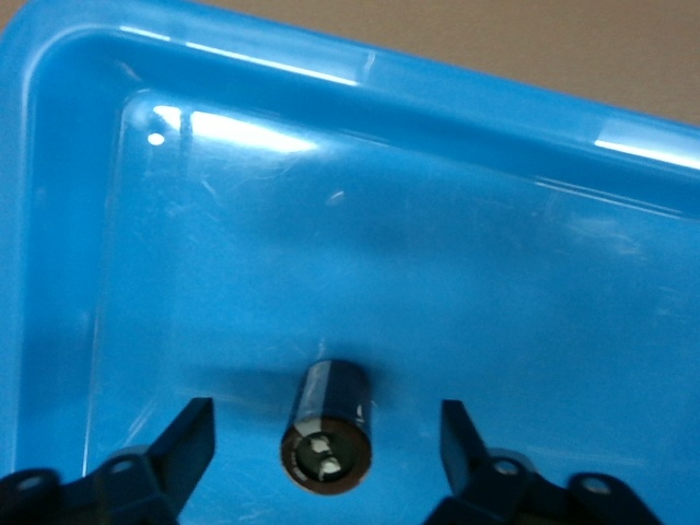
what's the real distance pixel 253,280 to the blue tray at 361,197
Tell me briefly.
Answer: Roughly 2.1 inches.
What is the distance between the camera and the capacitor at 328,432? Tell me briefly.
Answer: Estimated at 5.4 inches.
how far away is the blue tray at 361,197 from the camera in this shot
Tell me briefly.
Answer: Roughly 6.2 inches from the viewpoint.
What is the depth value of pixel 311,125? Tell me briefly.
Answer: 5.9 inches or so.
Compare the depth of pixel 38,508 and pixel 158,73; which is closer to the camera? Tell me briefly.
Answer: Pixel 38,508 is nearer.
